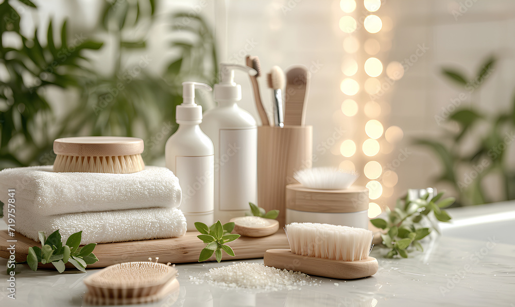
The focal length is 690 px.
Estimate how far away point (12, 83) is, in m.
0.996
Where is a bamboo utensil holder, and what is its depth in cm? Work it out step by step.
Pixel: (281, 163)
Opposite edges: (268, 210), (291, 125)
Apparent size = sqrt((291 - 268)**2 + (210 - 125)**2) = 88 px
Physical size ~ 11.6 cm
Depth = focal length * physical size / apparent size = 690 * 11.6 / 88 = 91.0 cm
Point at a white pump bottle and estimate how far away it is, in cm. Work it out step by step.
Pixel: (232, 146)
Opposite edges: (228, 64), (235, 216)
Apparent size = sqrt((235 - 228)**2 + (216 - 64)**2) = 152 px
Physical size ~ 19.5 cm
Depth = focal length * physical size / apparent size = 690 * 19.5 / 152 = 88.5 cm
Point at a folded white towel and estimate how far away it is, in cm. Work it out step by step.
Pixel: (104, 224)
Opposite edges: (5, 221), (184, 225)
Apparent size = sqrt((184 - 5)**2 + (225 - 221)**2) = 179 px
Physical size ~ 20.3 cm
Depth = focal length * physical size / apparent size = 690 * 20.3 / 179 = 78.3 cm
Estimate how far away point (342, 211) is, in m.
0.826
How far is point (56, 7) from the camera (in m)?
1.031
